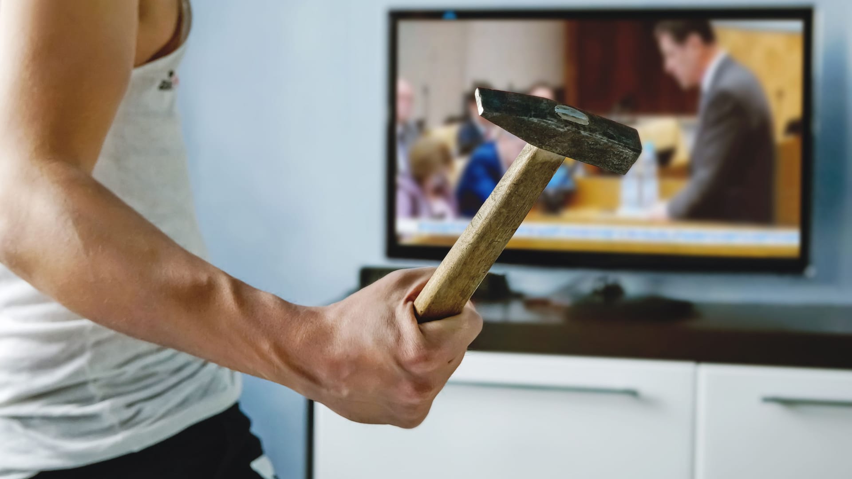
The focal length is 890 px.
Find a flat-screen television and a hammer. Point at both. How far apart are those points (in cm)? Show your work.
Flat-screen television: pixel (639, 83), depth ≈ 140.7 cm
Hammer: pixel (522, 185), depth ≈ 65.4 cm
Gap across the image ≈ 34.0 cm
Depth gap = 140.7 − 65.4 = 75.3 cm
Straight-line distance = √(gap across the image² + depth gap²) = √(34.0² + 75.3²) = 82.6 cm
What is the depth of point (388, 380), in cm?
62.6
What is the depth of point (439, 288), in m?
0.65
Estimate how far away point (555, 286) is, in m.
1.49
